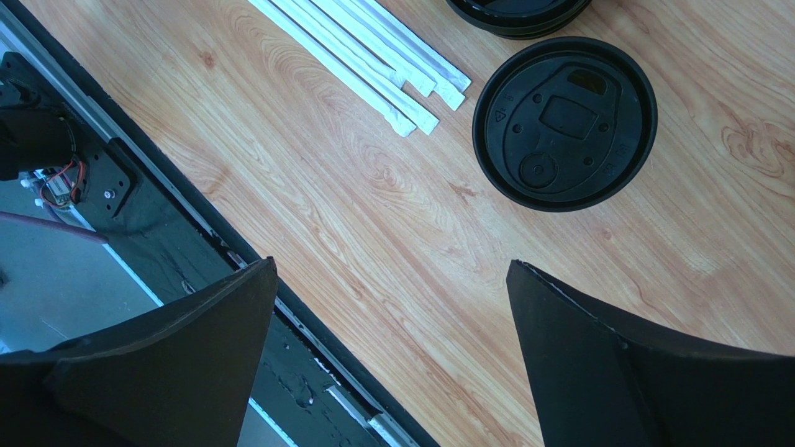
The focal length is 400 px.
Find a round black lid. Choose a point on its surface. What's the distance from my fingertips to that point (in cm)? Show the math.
Where the fingertips would meet: at (390, 268), depth ≈ 14.9 cm
Round black lid: at (564, 120), depth ≈ 19.8 cm
Forward = object depth - fingertip depth = 19.8 - 14.9 = 4.9 cm
Right of the fingertips ≈ 8.6 cm
Down from the fingertips ≈ -6.7 cm
Total distance = sqrt(forward^2 + right^2 + down^2) = sqrt(4.9^2 + 8.6^2 + (-6.7)^2) = 12.0 cm
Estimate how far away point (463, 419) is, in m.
0.394
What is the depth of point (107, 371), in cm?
6.3
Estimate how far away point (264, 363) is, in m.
0.454
